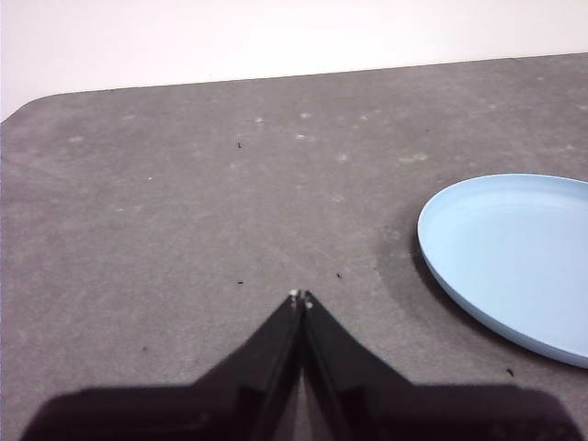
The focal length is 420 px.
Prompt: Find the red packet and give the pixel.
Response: Not in this picture

Prompt: Where along the depth axis is the point at <288, 191>, counting from the camera? Round it. Don't use digits.
Response: Forty-one centimetres

Prompt: What's the straight distance from the point at <187, 331> over to the plate at <510, 258>? Round it. Don't use digits.
Response: Twenty-four centimetres

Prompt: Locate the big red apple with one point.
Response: Not visible

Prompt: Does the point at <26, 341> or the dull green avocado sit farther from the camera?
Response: Not in the image

